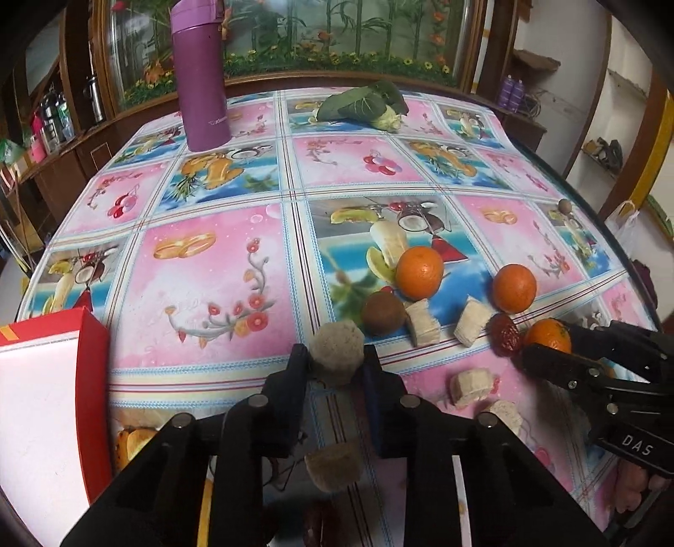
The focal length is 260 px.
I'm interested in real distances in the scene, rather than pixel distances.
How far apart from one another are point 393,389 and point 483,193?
0.844 ft

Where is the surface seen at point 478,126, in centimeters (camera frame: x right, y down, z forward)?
(29.7, -32.8, 40.2)

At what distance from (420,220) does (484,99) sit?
1.498 metres

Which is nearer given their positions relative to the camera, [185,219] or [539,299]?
[539,299]

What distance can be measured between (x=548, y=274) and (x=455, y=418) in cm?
19.7

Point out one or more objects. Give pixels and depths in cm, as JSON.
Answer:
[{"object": "beige chunk", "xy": [335, 357], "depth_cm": 10.7}, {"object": "table", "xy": [210, 269], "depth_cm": 16.1}]

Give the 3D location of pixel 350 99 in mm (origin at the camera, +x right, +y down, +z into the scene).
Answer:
(24, -279, 318)

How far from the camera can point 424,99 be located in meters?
0.396

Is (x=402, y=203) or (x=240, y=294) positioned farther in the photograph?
(x=402, y=203)

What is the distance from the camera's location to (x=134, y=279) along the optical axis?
15.2 centimetres

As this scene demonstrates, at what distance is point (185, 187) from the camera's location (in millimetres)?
222

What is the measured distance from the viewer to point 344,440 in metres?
0.105

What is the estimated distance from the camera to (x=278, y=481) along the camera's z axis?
9.1 centimetres

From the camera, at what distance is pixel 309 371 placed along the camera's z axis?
11.4 centimetres

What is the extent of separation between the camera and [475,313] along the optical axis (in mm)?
123

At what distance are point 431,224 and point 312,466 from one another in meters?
0.191

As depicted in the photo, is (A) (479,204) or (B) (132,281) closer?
(B) (132,281)

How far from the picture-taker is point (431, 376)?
126 millimetres
